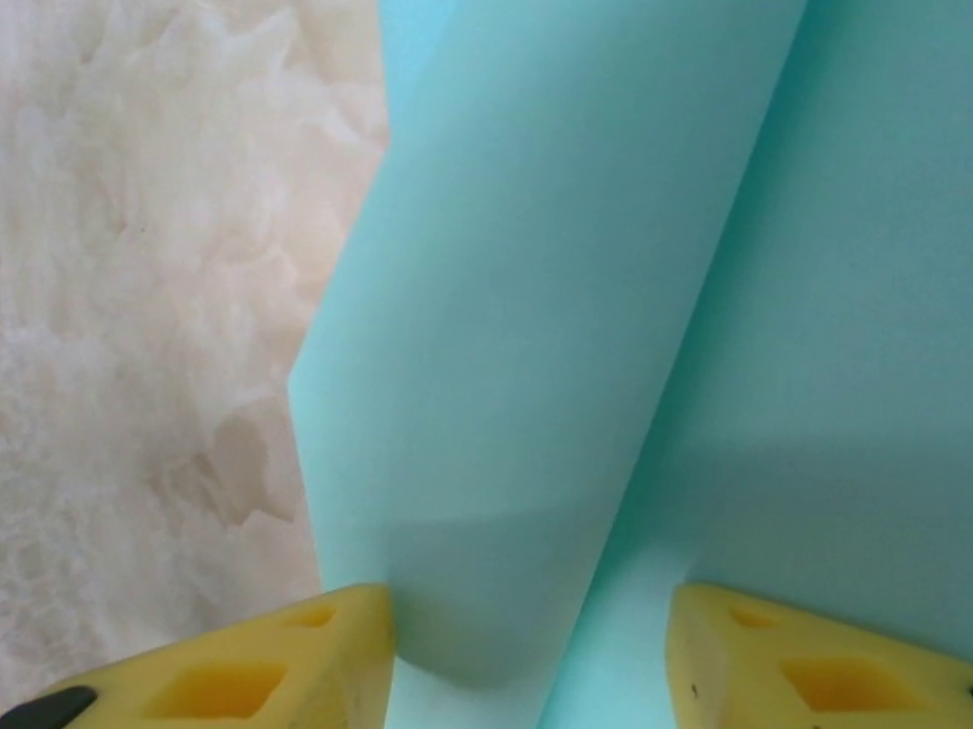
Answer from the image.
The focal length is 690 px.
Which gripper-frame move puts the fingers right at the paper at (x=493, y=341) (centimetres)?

0.5 centimetres to the left, 3.7 centimetres up, 0.9 centimetres forward.

